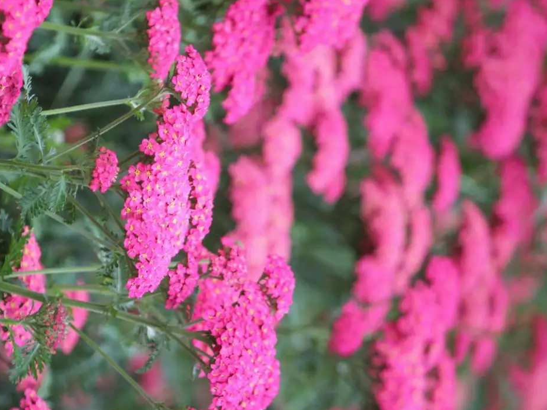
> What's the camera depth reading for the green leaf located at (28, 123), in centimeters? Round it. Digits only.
35
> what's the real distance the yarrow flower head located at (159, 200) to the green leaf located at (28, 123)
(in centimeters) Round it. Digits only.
5
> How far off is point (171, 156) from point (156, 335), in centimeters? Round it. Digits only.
7
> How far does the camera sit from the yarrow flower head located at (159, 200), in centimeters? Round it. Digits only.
35
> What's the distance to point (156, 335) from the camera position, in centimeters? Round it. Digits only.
38
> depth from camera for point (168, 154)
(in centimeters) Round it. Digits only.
35
